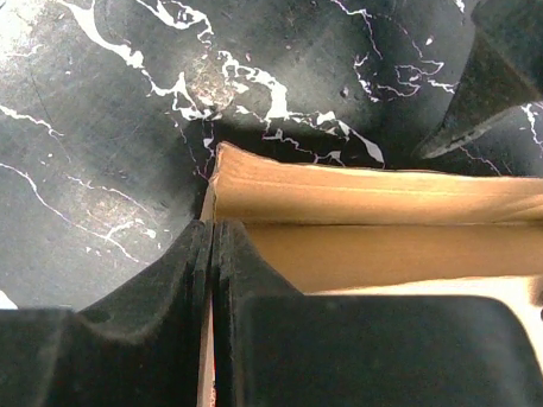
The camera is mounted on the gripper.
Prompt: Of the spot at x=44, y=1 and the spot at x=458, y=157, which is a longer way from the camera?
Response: Probably the spot at x=458, y=157.

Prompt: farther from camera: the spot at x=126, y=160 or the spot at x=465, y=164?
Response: Farther: the spot at x=465, y=164

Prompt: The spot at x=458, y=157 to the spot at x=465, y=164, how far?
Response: I'd say 0.006 m.

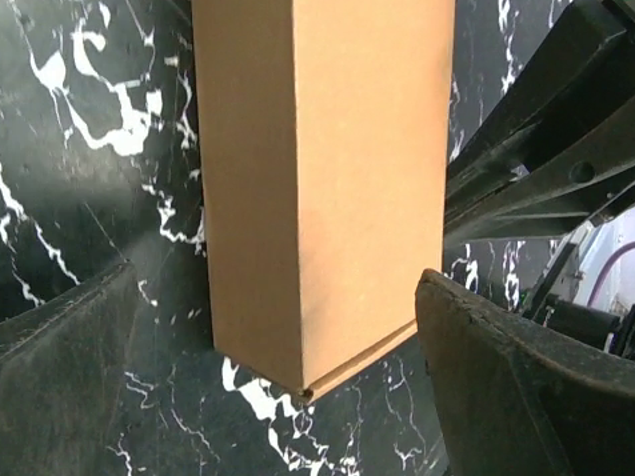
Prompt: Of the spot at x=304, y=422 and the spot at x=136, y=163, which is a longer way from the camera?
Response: Probably the spot at x=304, y=422.

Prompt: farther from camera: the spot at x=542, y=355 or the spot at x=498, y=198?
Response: Farther: the spot at x=498, y=198

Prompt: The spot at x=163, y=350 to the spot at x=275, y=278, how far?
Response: I'd say 0.056 m.

